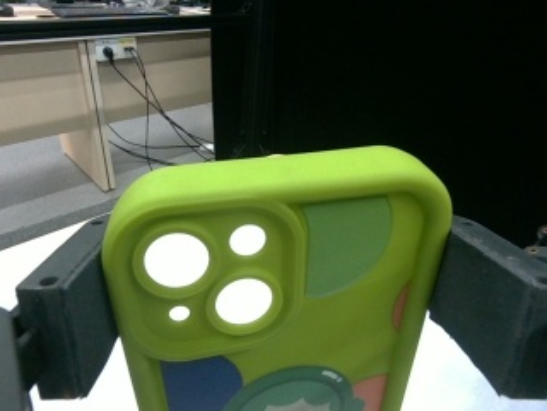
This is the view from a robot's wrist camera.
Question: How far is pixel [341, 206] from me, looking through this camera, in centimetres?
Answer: 8.0 centimetres.

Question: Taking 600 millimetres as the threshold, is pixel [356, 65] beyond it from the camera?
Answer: Yes.

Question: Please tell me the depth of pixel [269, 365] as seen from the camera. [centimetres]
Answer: 9.2 centimetres.

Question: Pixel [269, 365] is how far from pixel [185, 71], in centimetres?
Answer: 183.9 centimetres.

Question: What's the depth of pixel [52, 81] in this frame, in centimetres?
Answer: 137.0 centimetres.

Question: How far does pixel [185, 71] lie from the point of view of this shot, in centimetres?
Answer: 174.7 centimetres.

